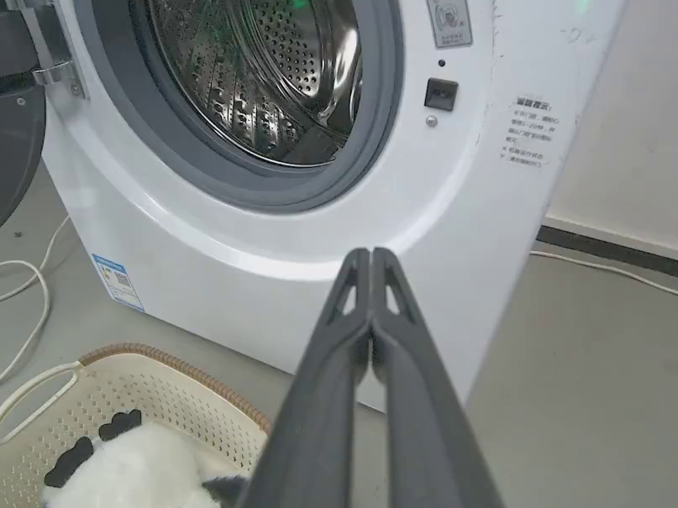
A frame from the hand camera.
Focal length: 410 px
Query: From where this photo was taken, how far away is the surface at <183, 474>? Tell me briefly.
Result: It's about 46.9 centimeters away.
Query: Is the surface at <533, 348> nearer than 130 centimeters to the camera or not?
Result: yes
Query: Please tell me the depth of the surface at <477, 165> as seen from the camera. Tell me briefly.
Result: Close to 30.1 centimeters.
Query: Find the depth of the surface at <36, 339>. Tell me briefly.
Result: About 71.6 centimeters from the camera.
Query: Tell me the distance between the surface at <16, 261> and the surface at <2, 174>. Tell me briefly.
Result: It's about 50.6 centimeters.
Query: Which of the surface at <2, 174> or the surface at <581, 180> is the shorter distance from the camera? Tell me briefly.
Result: Going with the surface at <2, 174>.
